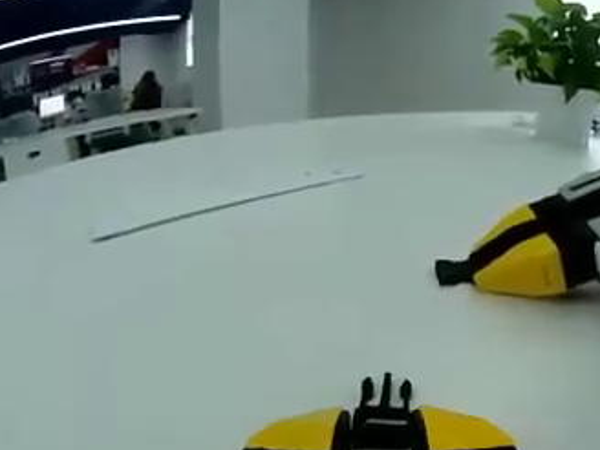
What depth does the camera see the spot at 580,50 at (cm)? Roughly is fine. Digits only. 58
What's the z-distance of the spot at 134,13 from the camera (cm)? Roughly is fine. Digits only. 454
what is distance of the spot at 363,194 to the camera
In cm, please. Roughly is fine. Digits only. 36
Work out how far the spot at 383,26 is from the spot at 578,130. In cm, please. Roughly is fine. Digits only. 275
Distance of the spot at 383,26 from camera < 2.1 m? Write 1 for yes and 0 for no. 0
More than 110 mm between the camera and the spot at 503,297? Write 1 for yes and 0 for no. 1
